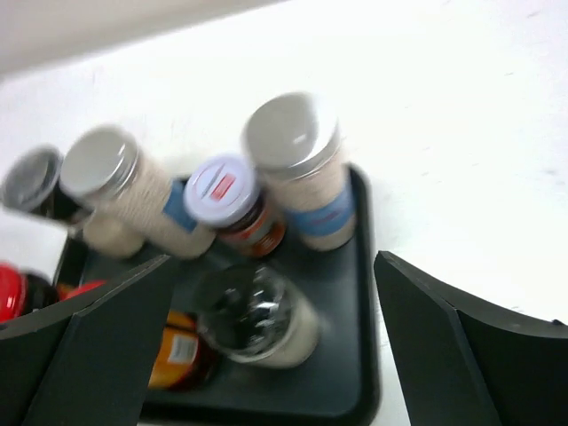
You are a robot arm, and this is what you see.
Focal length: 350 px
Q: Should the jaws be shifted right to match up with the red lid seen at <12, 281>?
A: no
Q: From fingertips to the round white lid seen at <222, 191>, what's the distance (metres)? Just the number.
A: 0.142
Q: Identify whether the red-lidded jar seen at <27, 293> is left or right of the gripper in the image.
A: left
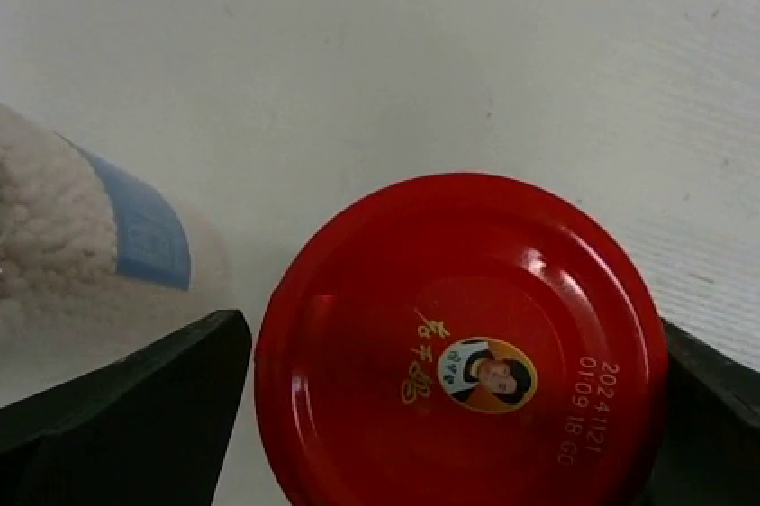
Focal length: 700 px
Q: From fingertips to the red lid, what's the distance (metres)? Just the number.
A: 0.039
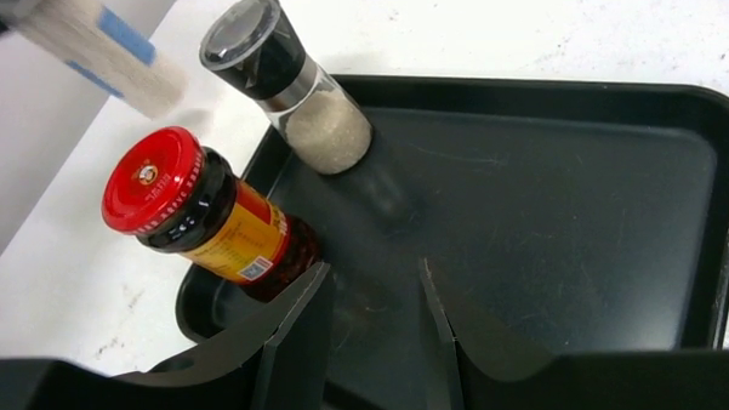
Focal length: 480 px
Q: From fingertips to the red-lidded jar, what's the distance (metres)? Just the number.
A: 0.143
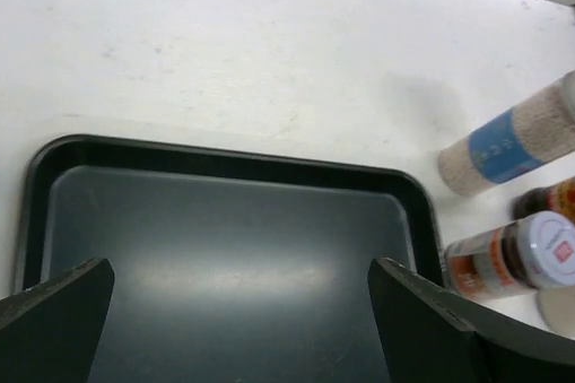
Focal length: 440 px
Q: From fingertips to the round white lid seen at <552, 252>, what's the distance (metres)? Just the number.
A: 0.307
